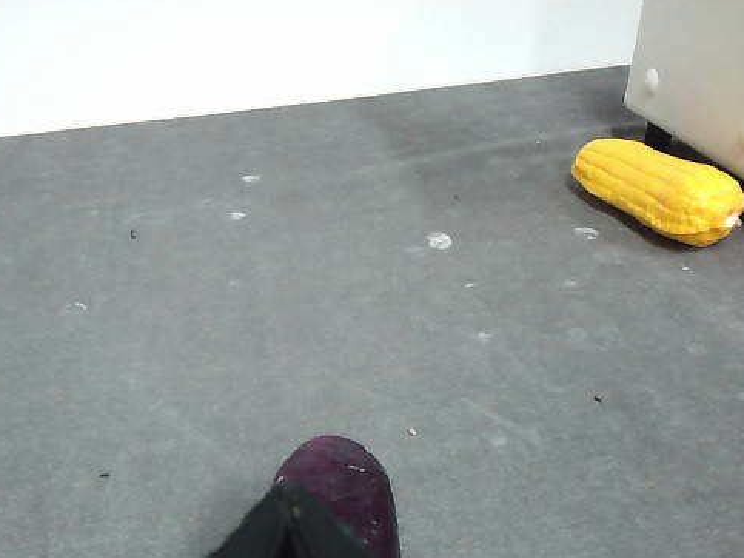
will need to grip the yellow bumpy corn cob, how wide is it
1) 0.08 meters 2) 0.05 meters
Answer: 2
What's the distance from my viewpoint to the table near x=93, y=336?
1) 0.27 meters 2) 0.38 meters
Answer: 2
So how far away from us is the yellow bumpy corn cob in this picture?
1) 0.20 meters 2) 0.42 meters 3) 0.88 meters
Answer: 2
How far is it from the table over to the yellow bumpy corn cob near x=656, y=187?
1) 0.34 meters 2) 0.18 meters 3) 0.09 meters
Answer: 1
